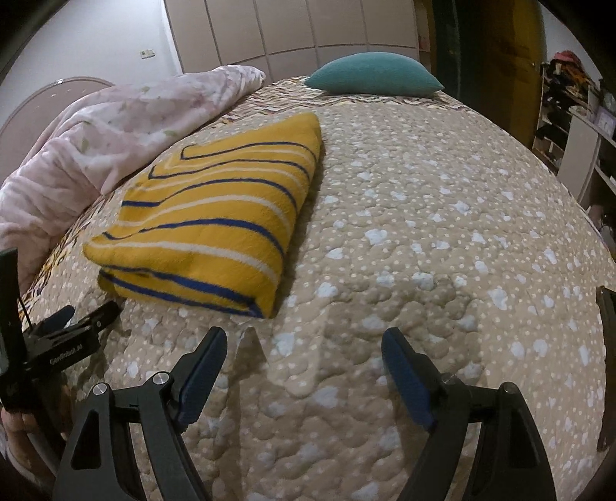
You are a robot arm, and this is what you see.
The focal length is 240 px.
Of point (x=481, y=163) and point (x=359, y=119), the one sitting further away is point (x=359, y=119).
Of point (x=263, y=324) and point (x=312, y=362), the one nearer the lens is point (x=312, y=362).
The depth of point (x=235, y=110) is 71.3 cm.
